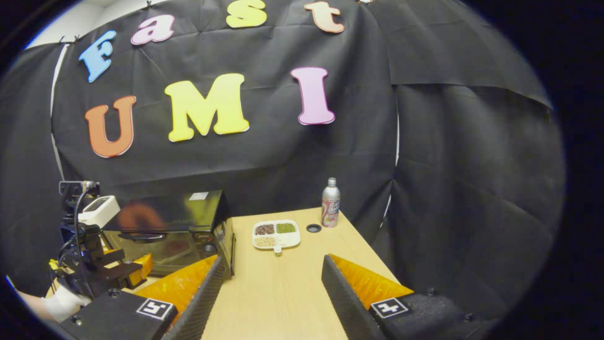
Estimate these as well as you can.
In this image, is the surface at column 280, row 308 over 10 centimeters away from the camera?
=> yep
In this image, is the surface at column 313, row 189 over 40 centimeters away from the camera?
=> yep
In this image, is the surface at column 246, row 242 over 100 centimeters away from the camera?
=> nope
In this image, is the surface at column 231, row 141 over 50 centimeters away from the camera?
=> yep
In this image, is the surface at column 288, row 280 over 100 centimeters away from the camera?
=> nope
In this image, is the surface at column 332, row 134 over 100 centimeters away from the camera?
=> nope
